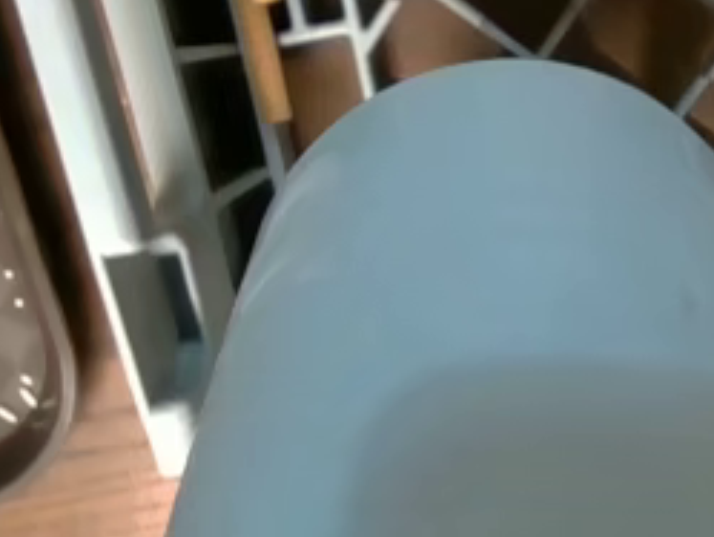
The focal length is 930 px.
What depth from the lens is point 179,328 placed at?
0.626ft

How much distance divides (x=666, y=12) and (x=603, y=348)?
0.194 m

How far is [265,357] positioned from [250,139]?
17.0 cm

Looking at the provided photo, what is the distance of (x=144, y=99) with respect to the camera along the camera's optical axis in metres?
0.203

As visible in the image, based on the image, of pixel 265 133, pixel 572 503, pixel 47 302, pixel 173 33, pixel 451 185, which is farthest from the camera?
pixel 47 302

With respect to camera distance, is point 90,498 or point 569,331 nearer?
point 569,331

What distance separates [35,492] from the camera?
0.999ft

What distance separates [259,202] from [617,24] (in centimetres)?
10.5

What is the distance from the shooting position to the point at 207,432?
3.35 inches

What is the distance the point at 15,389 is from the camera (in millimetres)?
292

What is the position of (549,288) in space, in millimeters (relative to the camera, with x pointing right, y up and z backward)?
(16, -2, -76)

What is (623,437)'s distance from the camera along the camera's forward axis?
0.065 m

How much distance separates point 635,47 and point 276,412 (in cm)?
19.7

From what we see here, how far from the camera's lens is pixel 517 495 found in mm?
63

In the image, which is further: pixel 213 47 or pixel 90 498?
pixel 90 498

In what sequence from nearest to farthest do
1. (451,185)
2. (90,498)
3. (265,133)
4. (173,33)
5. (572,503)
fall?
(572,503)
(451,185)
(173,33)
(265,133)
(90,498)

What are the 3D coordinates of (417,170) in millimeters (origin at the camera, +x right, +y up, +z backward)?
(6, 10, -93)

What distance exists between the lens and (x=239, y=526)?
7.1 cm

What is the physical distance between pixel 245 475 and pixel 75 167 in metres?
0.108

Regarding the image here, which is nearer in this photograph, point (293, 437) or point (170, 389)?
point (293, 437)

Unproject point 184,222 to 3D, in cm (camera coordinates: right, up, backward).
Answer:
(-3.4, 0.9, -19.6)

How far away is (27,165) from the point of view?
275 mm
